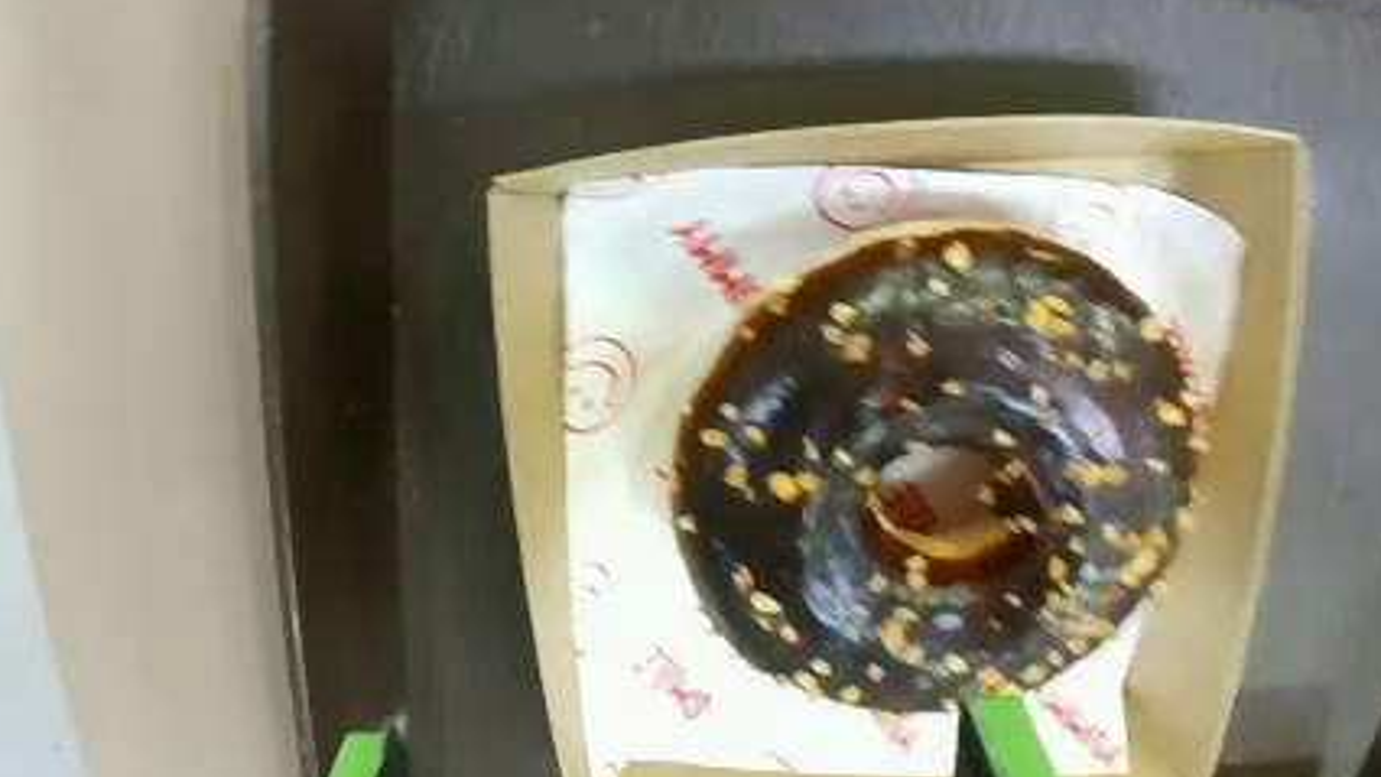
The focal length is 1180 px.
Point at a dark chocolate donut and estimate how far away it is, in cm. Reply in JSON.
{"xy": [986, 342], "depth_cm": 18.0}
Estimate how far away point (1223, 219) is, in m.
0.195
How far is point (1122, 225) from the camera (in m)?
0.197
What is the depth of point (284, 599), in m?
0.213
